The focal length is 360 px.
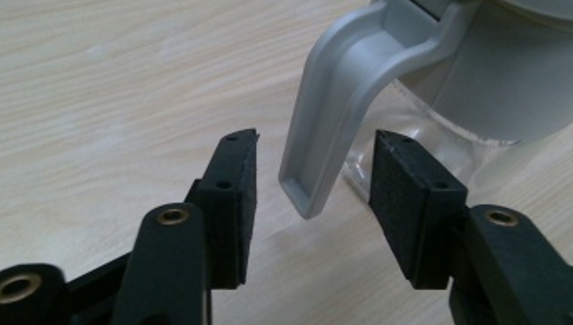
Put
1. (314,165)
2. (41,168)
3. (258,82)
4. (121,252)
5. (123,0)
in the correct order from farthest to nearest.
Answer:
1. (123,0)
2. (258,82)
3. (41,168)
4. (121,252)
5. (314,165)

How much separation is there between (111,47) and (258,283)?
16.9 centimetres

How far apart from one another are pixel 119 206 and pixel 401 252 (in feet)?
0.400

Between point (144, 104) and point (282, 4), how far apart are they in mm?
131

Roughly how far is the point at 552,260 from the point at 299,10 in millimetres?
240

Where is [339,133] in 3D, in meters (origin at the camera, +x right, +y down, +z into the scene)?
(0.014, -0.008, 0.094)

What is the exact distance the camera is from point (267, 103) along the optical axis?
8.00 inches

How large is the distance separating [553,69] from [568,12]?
21mm

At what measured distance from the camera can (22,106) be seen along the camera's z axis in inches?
7.38

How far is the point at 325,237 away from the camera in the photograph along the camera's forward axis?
0.518ft

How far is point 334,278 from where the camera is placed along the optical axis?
147 millimetres

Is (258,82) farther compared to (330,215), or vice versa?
(258,82)

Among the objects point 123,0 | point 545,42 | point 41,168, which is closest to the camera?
point 545,42

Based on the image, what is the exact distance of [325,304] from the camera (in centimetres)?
14.1

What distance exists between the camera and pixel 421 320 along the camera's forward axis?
140 mm

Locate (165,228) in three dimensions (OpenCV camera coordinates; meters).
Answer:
(-0.023, 0.013, 0.071)

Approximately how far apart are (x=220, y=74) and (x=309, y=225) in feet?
0.353

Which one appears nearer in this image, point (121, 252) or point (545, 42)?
point (545, 42)

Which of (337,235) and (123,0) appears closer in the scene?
(337,235)

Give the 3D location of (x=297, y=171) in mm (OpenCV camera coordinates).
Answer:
(4, 3, 136)

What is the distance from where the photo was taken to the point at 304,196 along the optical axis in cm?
13.6

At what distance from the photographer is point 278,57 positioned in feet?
0.748

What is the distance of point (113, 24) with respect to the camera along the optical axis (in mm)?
234
